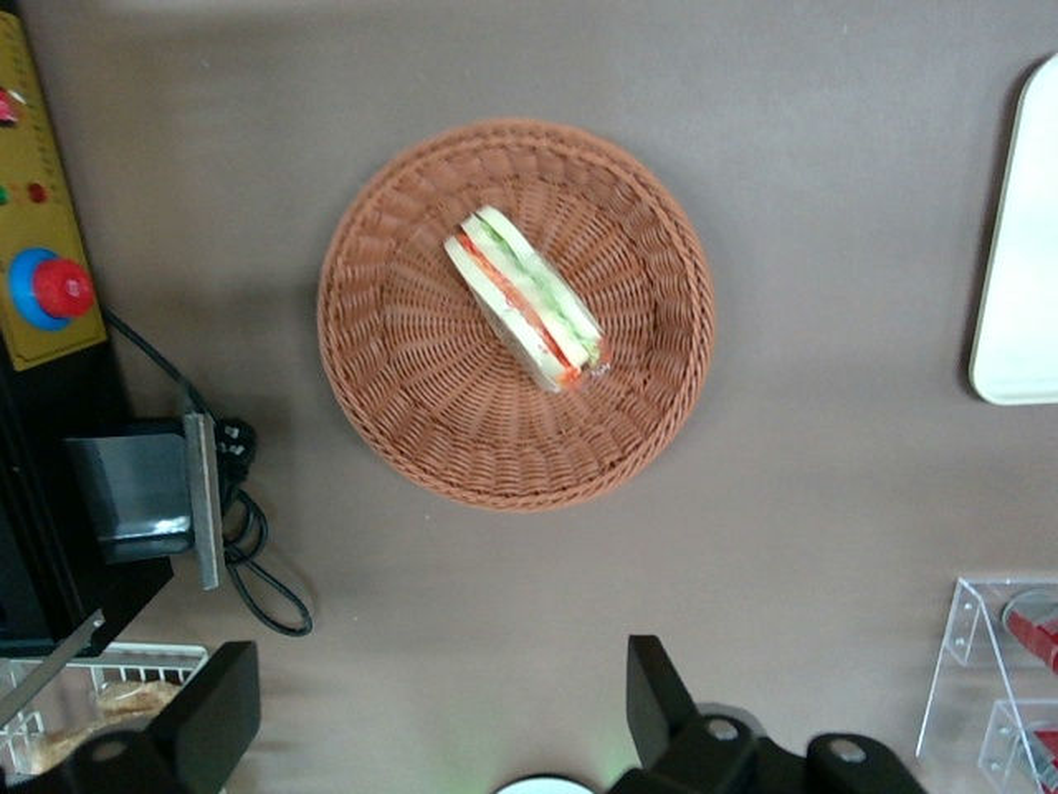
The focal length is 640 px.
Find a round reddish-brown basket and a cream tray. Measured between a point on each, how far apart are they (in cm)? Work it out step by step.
Round reddish-brown basket: at (397, 412), depth ≈ 52.5 cm
Cream tray: at (1025, 248), depth ≈ 49.5 cm
Gap in the image plane ≈ 50.9 cm
Depth gap = 52.5 − 49.5 = 3.0 cm
Distance = √(gap in the image plane² + depth gap²) = √(50.9² + 3.0²) = 51.0 cm
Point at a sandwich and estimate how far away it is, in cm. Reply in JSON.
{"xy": [526, 301], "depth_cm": 42.6}
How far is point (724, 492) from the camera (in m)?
0.575
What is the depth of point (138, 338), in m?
0.531
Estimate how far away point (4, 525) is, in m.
0.433
